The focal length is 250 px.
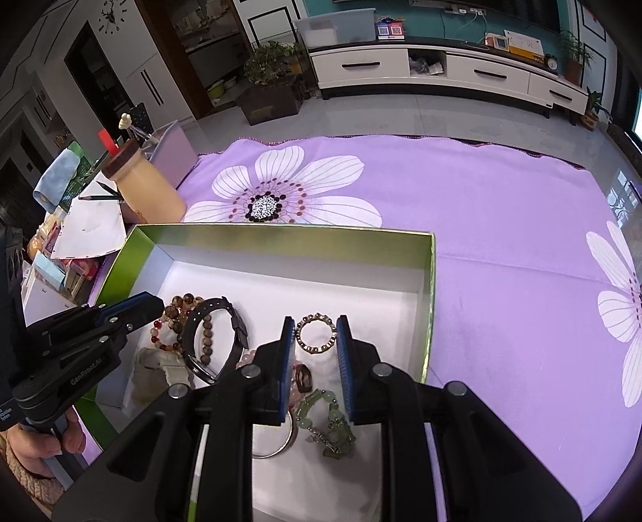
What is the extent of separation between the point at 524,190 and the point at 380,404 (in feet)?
0.935

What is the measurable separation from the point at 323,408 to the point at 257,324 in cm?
8.7

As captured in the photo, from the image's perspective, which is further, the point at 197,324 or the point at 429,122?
the point at 429,122

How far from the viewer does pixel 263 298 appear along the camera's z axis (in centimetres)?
20.8

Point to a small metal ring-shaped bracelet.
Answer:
(316, 333)

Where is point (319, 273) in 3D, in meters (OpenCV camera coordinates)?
(0.002, 0.009, 0.187)

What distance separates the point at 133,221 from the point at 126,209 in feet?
0.124

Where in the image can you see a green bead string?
(329, 426)

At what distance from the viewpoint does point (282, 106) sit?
1.369m

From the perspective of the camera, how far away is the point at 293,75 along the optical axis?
1.325 meters

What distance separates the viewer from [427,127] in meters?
1.043

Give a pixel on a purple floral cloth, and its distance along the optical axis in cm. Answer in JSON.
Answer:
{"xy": [502, 225], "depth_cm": 18.8}

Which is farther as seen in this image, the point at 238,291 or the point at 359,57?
the point at 359,57

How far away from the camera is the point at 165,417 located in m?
0.050

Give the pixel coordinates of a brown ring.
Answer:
(304, 380)

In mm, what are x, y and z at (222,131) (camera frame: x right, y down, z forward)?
(-738, -1007, 1626)

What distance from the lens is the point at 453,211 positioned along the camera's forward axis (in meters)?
0.210

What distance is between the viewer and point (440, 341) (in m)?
0.155

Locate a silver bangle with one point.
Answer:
(281, 442)

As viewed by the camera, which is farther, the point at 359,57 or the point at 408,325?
the point at 359,57

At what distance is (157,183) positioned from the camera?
270 mm

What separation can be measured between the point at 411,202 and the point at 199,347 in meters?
0.243
